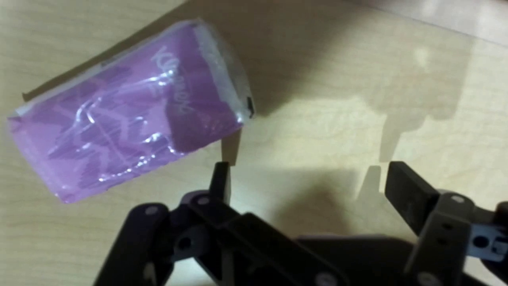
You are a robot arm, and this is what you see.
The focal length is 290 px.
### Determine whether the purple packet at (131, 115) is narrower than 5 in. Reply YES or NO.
YES

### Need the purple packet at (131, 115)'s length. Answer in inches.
4.6

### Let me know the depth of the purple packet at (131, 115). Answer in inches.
5.6

